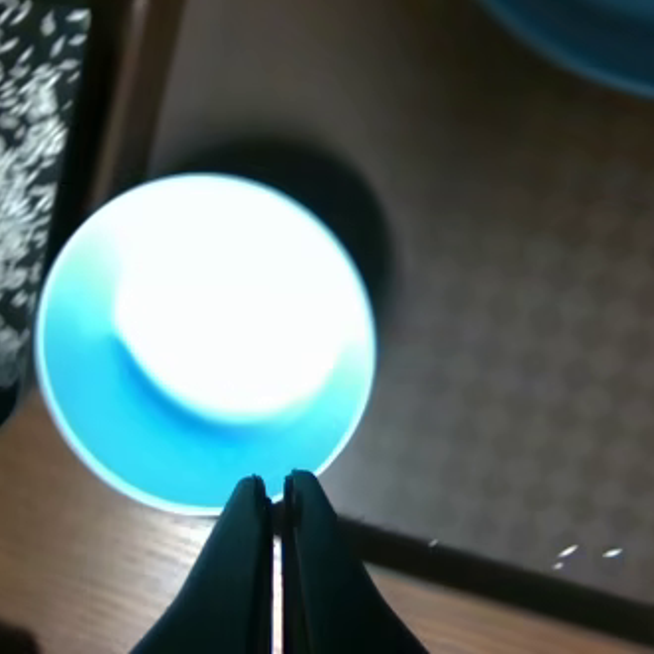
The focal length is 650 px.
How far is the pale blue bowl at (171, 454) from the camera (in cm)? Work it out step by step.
Actual size ≈ 12.1 cm
Edge pixels: (39, 383), (368, 301)
Size in pixels = √((368 - 39)² + (383 - 301)²) = 339 px
Depth = focal length × actual size / size in pixels = 650 × 12.1 / 339 = 23.2 cm
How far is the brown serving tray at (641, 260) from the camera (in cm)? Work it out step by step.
Actual size ≈ 21.0 cm
Edge pixels: (402, 569), (546, 64)
Size in pixels = √((546 - 402)² + (569 - 64)²) = 525 px
Depth = focal length × actual size / size in pixels = 650 × 21.0 / 525 = 26.0 cm
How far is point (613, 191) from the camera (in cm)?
24.7
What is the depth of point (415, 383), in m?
0.263
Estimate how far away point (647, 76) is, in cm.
21.1
